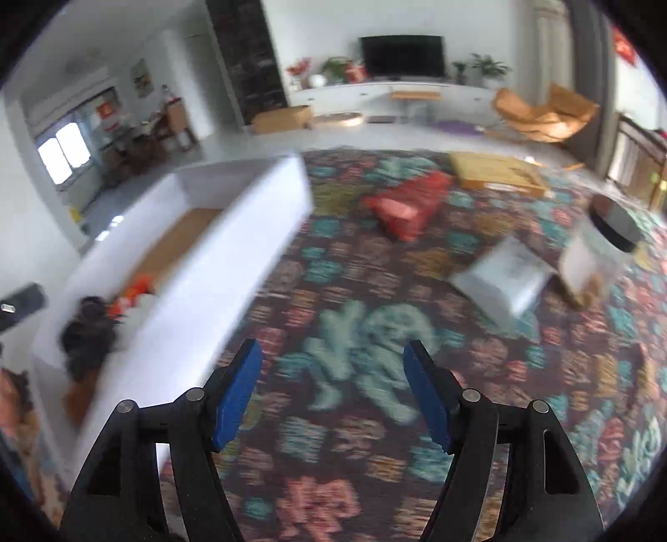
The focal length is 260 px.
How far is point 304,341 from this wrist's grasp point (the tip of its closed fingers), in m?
0.107

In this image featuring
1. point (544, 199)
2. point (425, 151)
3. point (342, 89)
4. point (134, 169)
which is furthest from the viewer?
point (134, 169)

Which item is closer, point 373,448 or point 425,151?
point 373,448

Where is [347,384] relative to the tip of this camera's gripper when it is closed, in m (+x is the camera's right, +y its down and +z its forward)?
(0.013, 0.052, 0.068)

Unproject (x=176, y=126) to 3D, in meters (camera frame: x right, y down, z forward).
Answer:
(-2.341, -2.282, 2.921)

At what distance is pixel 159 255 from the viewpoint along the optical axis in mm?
385

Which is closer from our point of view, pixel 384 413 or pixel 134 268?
pixel 384 413

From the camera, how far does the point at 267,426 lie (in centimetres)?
18.1

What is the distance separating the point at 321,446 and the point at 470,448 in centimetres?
15.2

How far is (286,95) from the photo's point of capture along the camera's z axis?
2464 millimetres

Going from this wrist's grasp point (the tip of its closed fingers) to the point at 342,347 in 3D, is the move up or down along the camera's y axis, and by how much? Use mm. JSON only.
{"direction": "down", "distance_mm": 26}

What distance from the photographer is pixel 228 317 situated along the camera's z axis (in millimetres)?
243

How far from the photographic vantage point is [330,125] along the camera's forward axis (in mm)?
2271

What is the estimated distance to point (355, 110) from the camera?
2385 mm

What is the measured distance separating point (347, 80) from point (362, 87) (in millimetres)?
214

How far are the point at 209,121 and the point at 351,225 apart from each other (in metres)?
4.362

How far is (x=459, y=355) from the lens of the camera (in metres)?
0.194

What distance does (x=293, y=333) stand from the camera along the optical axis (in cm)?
23.8

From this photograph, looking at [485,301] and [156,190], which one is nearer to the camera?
[485,301]

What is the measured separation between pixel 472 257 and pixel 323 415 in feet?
0.737

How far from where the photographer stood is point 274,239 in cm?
29.8

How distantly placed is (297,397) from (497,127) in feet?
8.203

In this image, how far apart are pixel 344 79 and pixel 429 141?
4.371 ft

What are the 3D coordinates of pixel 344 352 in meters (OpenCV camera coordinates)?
(0.012, 0.067, 0.216)

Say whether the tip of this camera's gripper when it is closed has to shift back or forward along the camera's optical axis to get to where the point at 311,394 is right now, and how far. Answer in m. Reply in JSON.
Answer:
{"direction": "forward", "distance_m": 0.067}

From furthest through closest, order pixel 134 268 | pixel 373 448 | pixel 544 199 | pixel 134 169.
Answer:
pixel 134 169
pixel 134 268
pixel 544 199
pixel 373 448

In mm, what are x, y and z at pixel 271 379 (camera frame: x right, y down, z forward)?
(-52, 91, 210)
